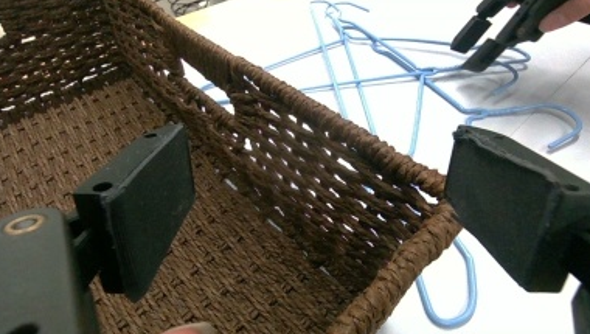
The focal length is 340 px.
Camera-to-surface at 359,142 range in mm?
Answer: 145 millimetres
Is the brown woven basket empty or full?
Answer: The part of the basket that can be seen is empty.
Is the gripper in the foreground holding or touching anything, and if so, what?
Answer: The brown woven basket's edge is between its jaws
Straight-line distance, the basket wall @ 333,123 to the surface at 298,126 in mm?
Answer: 28 millimetres
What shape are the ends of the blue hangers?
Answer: Curved hooks
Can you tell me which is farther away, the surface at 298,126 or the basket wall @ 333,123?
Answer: the surface at 298,126
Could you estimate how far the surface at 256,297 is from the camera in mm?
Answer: 211 millimetres
